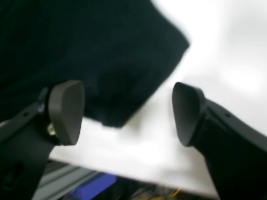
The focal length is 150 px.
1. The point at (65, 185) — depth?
33.5 cm
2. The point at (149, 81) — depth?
18.4 cm
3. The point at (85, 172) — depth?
38.8 cm
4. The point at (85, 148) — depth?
22.4 cm
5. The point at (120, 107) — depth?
20.1 cm
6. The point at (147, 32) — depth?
18.7 cm
